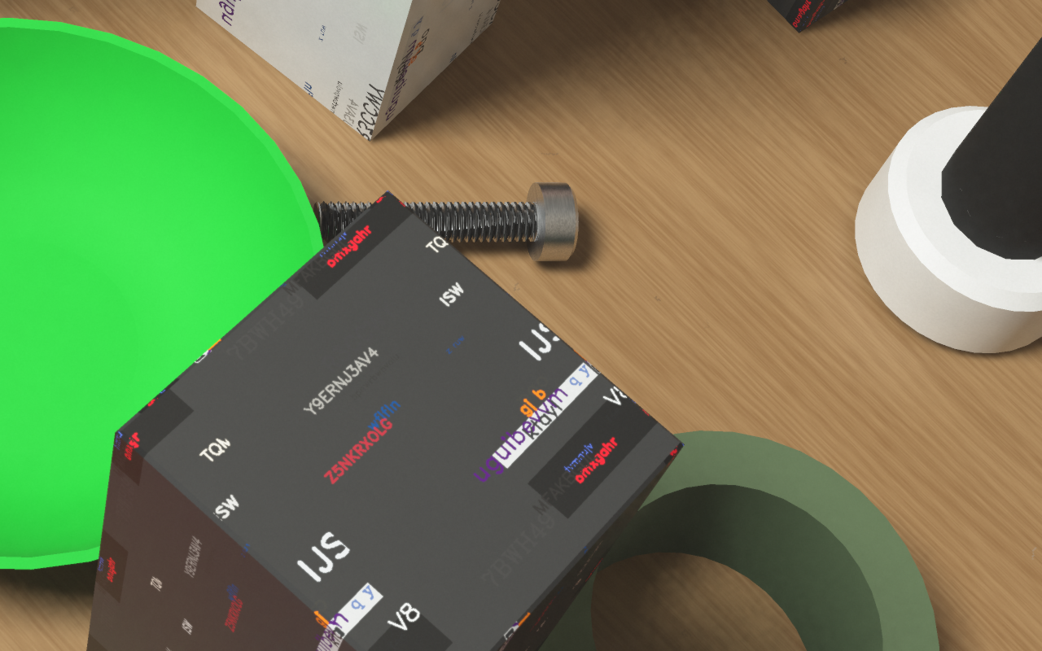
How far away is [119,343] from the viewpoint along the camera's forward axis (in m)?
0.56

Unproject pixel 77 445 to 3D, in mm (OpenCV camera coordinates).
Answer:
(-116, 32, 545)

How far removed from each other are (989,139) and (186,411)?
0.999ft

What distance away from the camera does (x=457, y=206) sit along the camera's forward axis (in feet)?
1.94

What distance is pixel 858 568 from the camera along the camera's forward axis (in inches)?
20.90

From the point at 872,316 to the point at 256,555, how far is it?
32.5 cm

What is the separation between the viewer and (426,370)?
14.22 inches

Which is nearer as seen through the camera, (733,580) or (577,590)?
(577,590)

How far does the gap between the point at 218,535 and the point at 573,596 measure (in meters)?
0.10

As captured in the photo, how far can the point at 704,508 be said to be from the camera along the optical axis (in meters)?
0.55

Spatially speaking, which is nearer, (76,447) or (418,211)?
(76,447)

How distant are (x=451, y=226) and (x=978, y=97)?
19.4 cm

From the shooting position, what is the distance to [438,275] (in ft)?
1.22

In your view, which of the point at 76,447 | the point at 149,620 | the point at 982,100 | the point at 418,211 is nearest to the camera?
the point at 149,620

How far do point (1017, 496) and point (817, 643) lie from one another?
0.09m

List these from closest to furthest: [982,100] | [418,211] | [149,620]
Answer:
[149,620] → [418,211] → [982,100]

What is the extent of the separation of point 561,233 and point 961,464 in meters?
0.14

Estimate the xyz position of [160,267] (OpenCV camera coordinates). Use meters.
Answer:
(-0.099, -0.016, 0.572)

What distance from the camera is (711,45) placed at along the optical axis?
66.0cm

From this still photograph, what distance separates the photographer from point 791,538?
1.796 ft

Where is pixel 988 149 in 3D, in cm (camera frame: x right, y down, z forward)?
(13.1, -4.9, 58.0)

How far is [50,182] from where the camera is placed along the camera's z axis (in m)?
0.57

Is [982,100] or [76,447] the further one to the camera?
[982,100]
